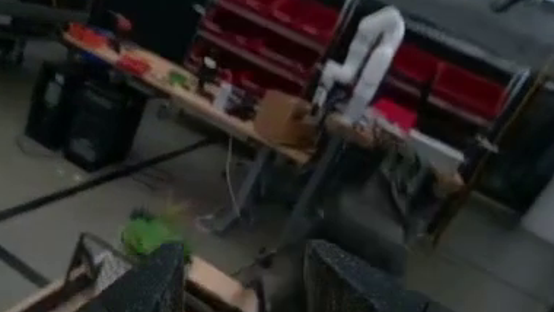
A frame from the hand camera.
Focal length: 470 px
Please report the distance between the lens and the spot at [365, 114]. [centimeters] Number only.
278.7

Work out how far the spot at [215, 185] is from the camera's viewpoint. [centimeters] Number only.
389.0

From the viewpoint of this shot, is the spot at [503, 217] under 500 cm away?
no

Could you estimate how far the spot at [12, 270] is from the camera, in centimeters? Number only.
195.1

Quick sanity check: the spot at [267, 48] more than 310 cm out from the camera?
yes

